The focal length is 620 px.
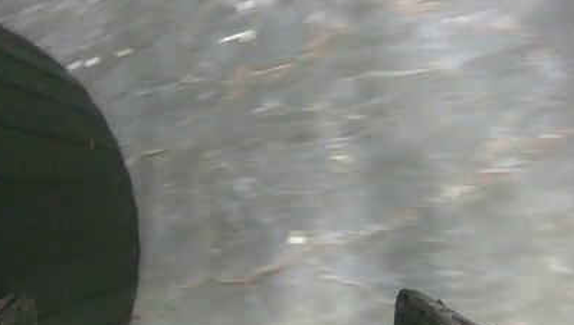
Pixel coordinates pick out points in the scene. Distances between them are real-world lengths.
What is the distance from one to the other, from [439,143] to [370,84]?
0.030m

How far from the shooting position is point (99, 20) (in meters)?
0.236

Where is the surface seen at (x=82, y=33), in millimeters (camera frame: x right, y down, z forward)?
(-79, -49, 237)

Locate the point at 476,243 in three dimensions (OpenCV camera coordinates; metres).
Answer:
(0.061, 0.027, 0.208)

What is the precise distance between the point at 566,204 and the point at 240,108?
11.1 cm

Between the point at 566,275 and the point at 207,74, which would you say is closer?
the point at 566,275

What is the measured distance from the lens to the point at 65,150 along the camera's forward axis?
187 millimetres

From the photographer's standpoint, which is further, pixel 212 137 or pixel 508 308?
pixel 212 137

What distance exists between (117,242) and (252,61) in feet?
0.262

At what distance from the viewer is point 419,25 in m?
0.215

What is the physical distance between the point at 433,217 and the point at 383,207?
17 mm

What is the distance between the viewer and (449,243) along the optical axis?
21.0 cm

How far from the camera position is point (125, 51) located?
0.234 m

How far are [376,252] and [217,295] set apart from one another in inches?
2.32

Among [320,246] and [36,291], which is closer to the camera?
[36,291]

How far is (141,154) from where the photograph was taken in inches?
9.09

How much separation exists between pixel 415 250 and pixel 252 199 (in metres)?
0.059

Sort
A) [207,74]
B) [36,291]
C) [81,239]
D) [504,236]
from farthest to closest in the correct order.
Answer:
[207,74], [504,236], [81,239], [36,291]

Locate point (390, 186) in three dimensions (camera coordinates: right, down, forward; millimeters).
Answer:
(34, 8, 214)

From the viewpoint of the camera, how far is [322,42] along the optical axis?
0.221 meters

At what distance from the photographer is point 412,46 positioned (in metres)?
0.215

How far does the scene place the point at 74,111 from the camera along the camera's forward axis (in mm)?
208

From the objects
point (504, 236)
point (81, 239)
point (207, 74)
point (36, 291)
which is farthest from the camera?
point (207, 74)
